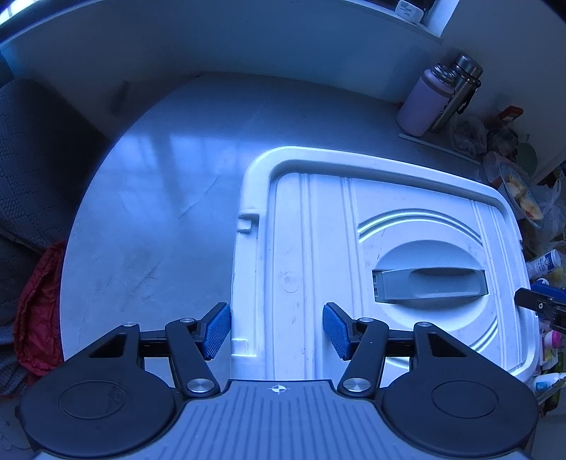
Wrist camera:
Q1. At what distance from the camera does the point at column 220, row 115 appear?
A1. 18.2 inches

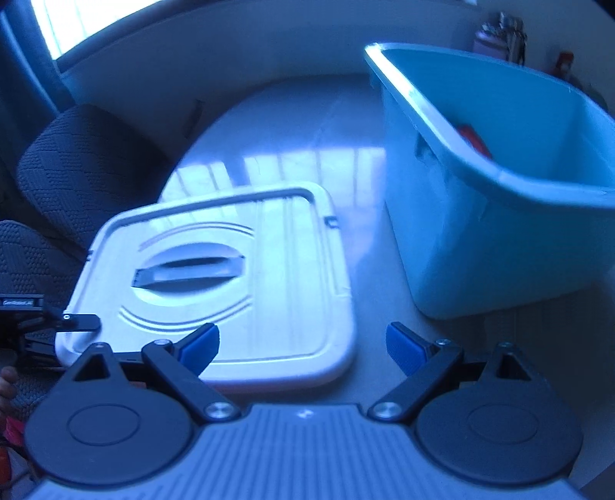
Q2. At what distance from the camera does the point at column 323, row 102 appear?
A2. 20.0 inches

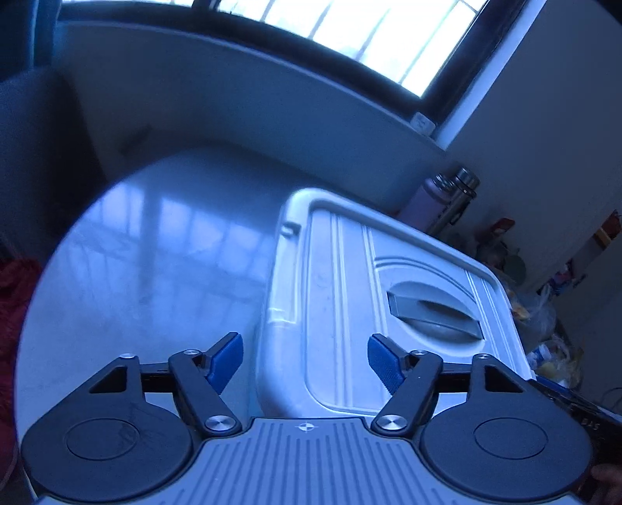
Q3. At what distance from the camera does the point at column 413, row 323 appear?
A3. 9.0 inches

